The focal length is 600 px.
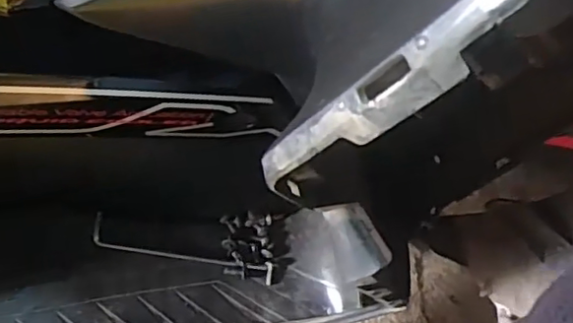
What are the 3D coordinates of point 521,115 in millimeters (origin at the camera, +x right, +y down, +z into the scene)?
(133, -26, 347)

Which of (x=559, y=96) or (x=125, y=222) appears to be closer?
(x=559, y=96)

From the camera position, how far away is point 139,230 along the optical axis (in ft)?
1.532

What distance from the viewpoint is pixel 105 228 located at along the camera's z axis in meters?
0.458

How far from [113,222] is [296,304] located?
6.18 inches

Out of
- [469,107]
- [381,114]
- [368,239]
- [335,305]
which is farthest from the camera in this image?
[335,305]

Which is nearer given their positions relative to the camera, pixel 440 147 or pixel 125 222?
pixel 440 147

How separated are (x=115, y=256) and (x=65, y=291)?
44 millimetres

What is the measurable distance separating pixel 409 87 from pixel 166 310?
1.197 ft

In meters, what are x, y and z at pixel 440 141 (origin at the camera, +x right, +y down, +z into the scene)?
(0.103, -0.014, 0.407)

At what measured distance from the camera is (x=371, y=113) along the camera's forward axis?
13.4 centimetres

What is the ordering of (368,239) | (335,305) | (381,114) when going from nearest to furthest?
(381,114) → (368,239) → (335,305)

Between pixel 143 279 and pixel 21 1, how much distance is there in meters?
0.246

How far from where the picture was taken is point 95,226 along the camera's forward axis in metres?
0.455

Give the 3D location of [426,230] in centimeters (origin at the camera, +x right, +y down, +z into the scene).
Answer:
(11.9, 5.9, 51.6)

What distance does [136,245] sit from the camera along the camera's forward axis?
46.6 centimetres

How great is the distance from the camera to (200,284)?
1.511ft

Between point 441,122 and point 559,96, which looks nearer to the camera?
point 559,96

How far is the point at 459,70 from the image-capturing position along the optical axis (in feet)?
0.393

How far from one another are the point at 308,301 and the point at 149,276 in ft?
0.409

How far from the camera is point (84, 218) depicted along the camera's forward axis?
452 millimetres

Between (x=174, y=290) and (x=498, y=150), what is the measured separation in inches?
9.98

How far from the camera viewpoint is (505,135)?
0.362m
